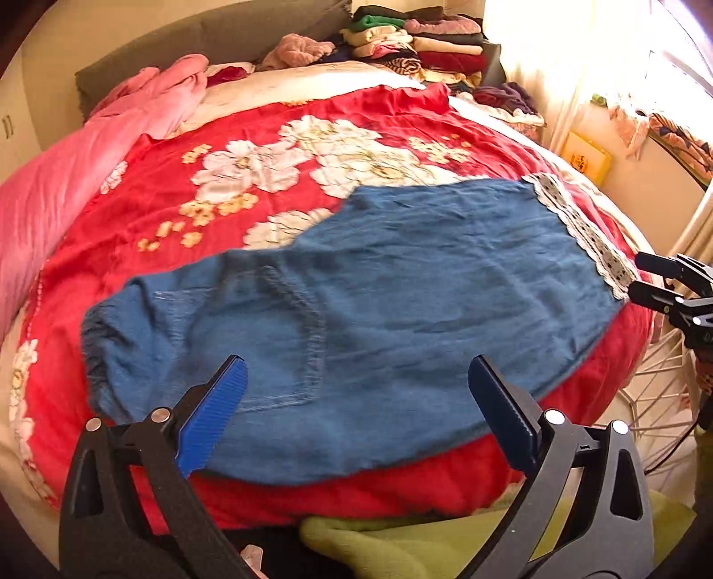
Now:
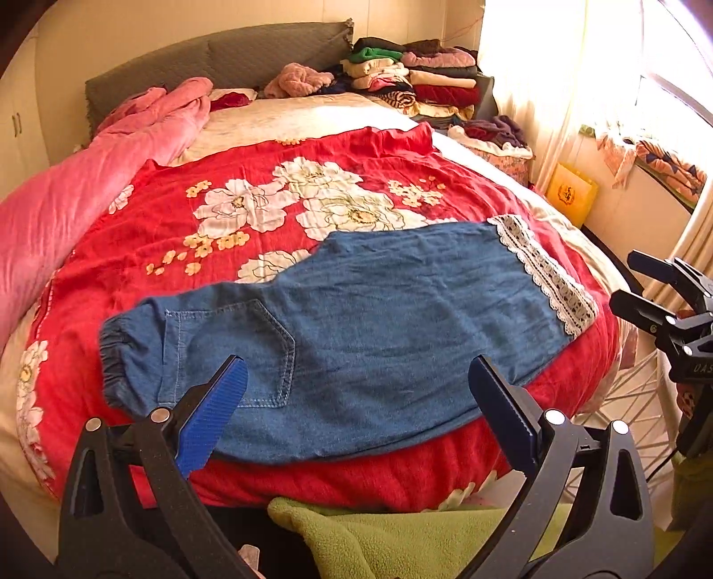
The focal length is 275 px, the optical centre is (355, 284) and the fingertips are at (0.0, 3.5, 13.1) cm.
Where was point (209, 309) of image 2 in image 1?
[210, 286]
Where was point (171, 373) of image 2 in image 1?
[166, 375]
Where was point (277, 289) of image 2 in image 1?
[296, 254]
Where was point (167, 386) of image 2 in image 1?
[161, 391]
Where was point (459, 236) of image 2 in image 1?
[499, 193]
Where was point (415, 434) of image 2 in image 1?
[480, 426]
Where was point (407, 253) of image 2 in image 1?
[448, 209]
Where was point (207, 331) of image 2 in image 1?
[209, 314]
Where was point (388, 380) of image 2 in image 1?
[446, 361]
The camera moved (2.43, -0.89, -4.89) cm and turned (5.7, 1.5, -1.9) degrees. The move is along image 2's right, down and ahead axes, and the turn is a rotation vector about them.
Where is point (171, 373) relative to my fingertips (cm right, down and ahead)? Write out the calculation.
Match in image 1: (166, 375)
Lens distortion: too large to triangulate
Depth by eye ≈ 16.7 cm
Right of the camera ≈ -14.1 cm
Down from the camera ≈ 6.9 cm
From the fingertips = (right, down, depth) - fingertips = (-14.1, 6.9, 16.7) - (0.0, 3.5, 13.1) = (-14.1, 3.4, 3.6) cm
Would closing now pinch that exact spot? no
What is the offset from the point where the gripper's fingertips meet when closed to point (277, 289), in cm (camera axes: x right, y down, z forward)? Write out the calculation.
Match in image 1: (296, 254)
Lens distortion: too large to triangulate
Depth by eye ≈ 24.4 cm
Right of the camera ≈ -7.1 cm
Down from the camera ≈ 0.5 cm
From the fingertips = (right, down, depth) - fingertips = (-7.1, 0.5, 24.4) - (0.0, 3.5, 13.1) = (-7.1, -3.0, 11.3) cm
Would closing now pinch that exact spot? no
